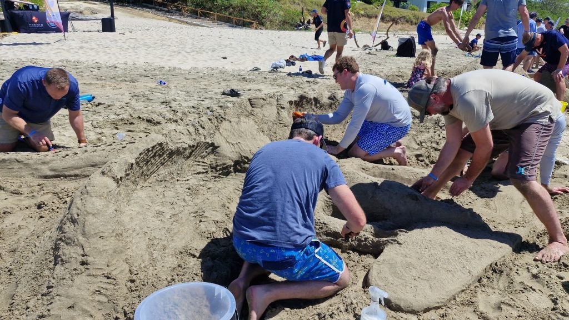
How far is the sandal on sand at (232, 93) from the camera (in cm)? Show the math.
Opposite edges: (222, 90), (241, 95)
Physical size ≈ 24.3 cm
Size in pixels = √((241 − 222)² + (95 − 90)²) = 20 px
Focal length ≈ 400 px
Distance from the camera = focal length × physical size / size in pixels = 400 × 24.3 / 20 = 486.0 cm
